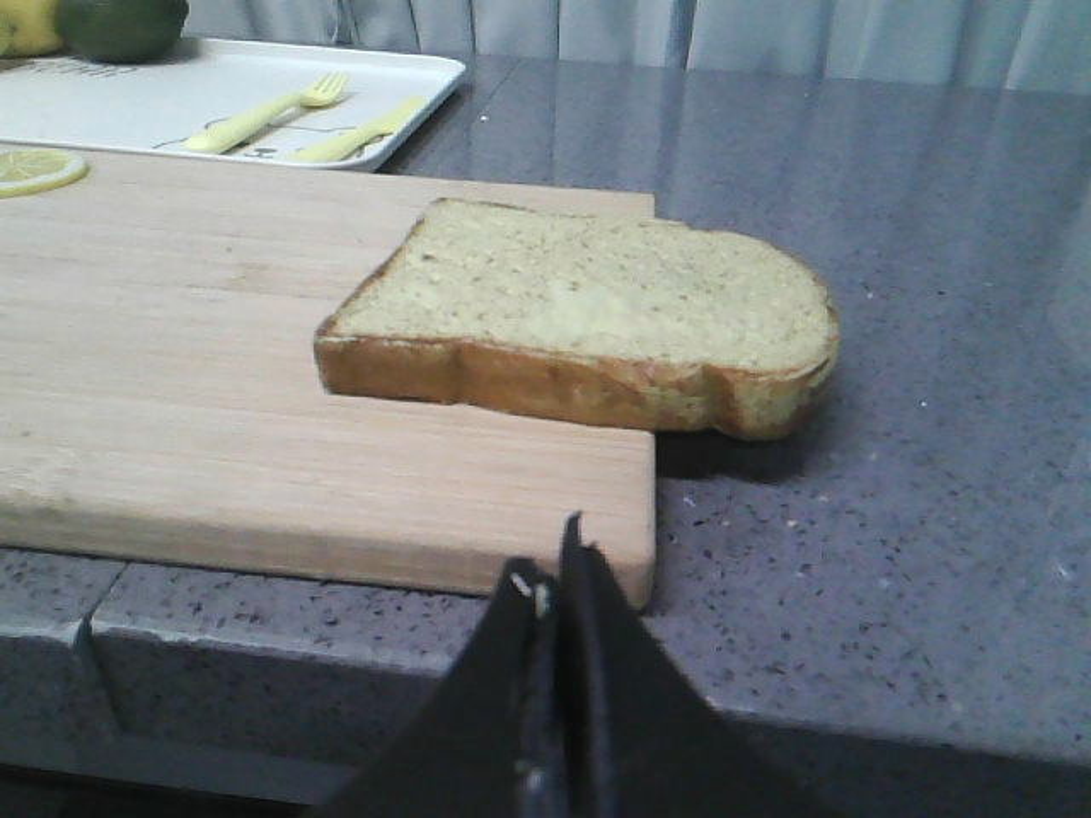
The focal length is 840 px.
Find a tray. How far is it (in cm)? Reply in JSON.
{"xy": [77, 103], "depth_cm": 51.9}
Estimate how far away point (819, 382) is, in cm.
22.6
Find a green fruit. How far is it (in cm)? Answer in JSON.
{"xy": [99, 29], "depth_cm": 58.4}
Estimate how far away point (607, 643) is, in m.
0.09
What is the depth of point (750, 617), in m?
0.19
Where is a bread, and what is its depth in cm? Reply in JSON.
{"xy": [585, 319], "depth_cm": 24.0}
